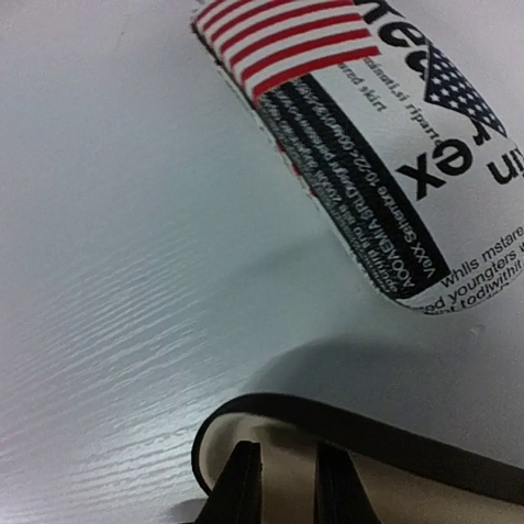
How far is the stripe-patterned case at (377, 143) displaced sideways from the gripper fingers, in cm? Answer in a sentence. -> For the fingers to line up with the stripe-patterned case at (377, 143), the hand should shift 2.6 centimetres right.
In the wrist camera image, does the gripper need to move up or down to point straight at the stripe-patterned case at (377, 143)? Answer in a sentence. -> To aim directly at the stripe-patterned case at (377, 143), the end effector must shift, in its own camera frame, up.
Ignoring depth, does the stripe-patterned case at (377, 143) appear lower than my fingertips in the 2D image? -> No.
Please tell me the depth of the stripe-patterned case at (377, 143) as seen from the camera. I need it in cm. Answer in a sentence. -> From the lens, the stripe-patterned case at (377, 143) is about 9.3 centimetres away.
